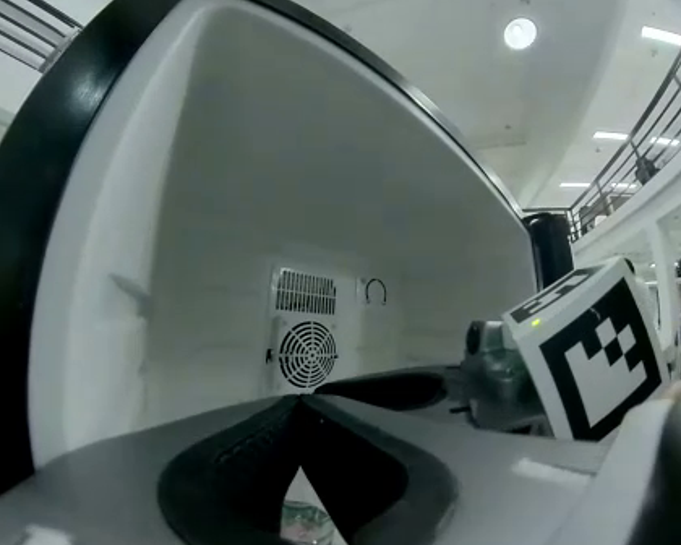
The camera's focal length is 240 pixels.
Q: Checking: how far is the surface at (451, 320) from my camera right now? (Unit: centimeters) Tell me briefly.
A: The surface at (451, 320) lies at roughly 33.9cm from the camera.
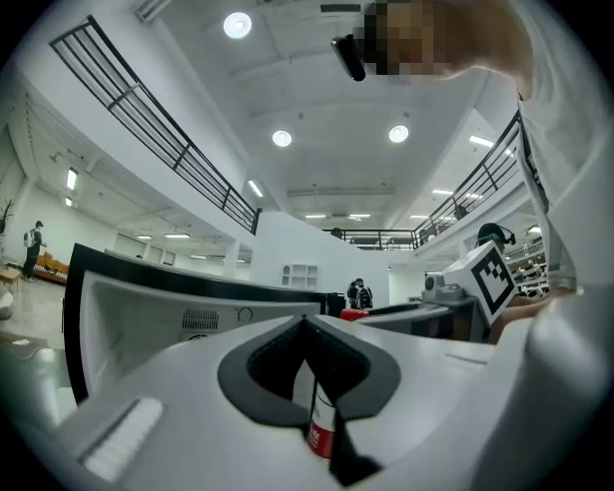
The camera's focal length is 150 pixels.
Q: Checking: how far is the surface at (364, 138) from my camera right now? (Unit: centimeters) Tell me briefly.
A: The surface at (364, 138) lies at roughly 417.8cm from the camera.
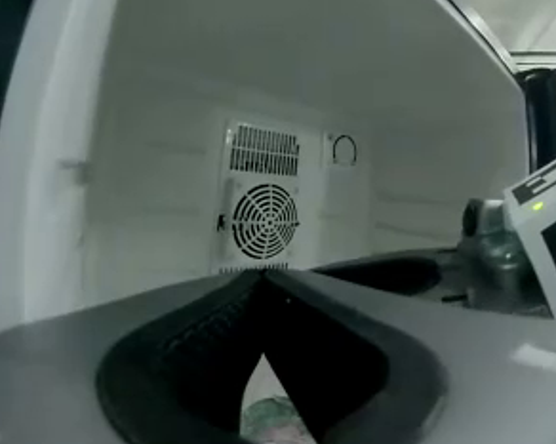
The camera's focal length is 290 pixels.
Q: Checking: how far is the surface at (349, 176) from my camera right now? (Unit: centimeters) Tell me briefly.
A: The surface at (349, 176) lies at roughly 38.6cm from the camera.
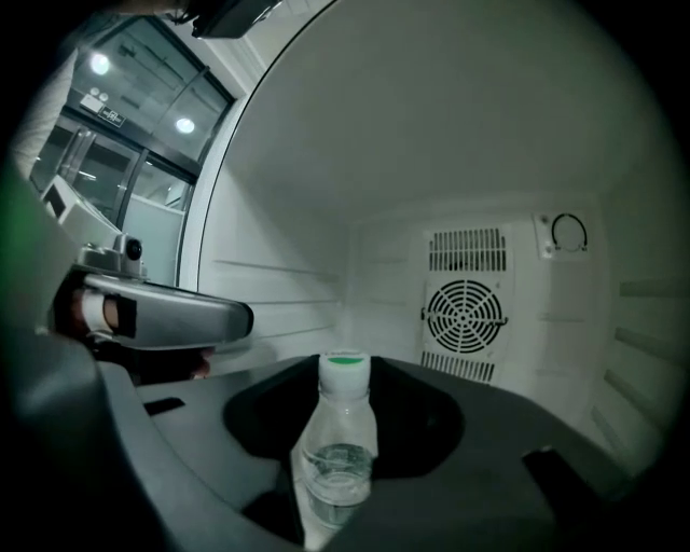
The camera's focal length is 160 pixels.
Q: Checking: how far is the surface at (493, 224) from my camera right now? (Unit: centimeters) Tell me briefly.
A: The surface at (493, 224) lies at roughly 13.9cm from the camera.
